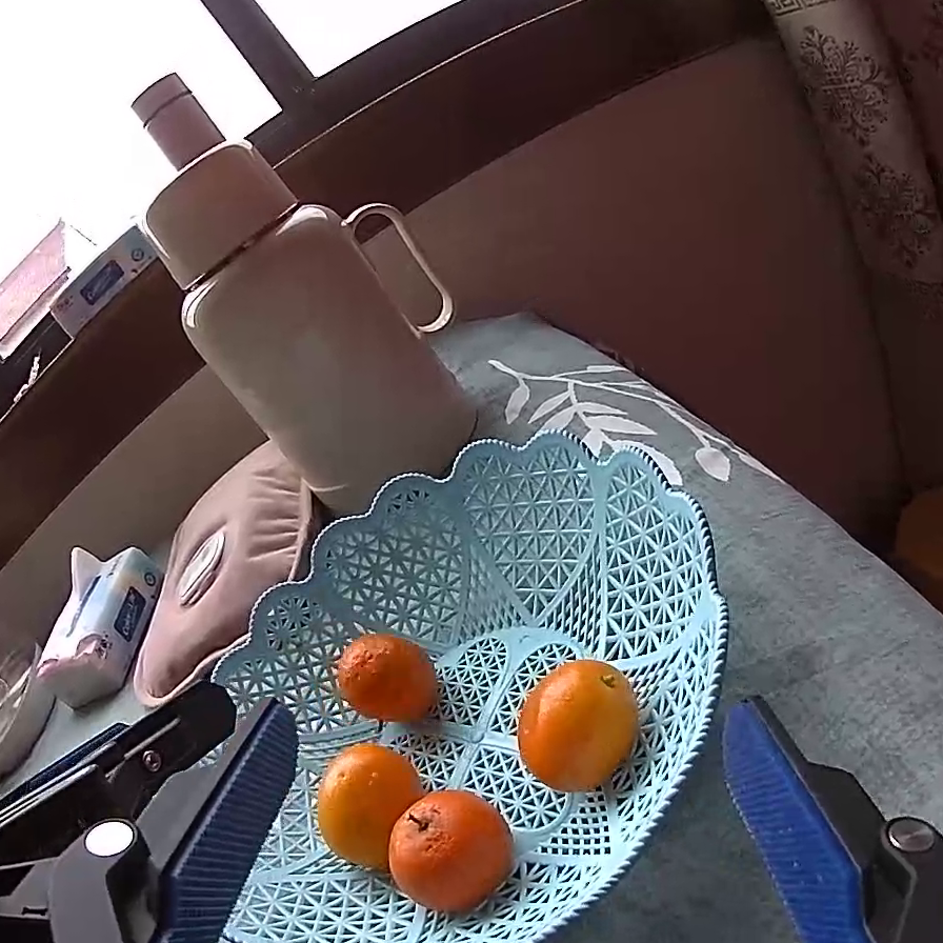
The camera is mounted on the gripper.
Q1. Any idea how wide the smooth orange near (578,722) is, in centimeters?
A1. 4.1

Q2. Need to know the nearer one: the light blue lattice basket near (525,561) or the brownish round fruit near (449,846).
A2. brownish round fruit

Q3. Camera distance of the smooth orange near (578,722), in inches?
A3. 7.2

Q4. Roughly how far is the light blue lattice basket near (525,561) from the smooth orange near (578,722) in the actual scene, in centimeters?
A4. 9.9

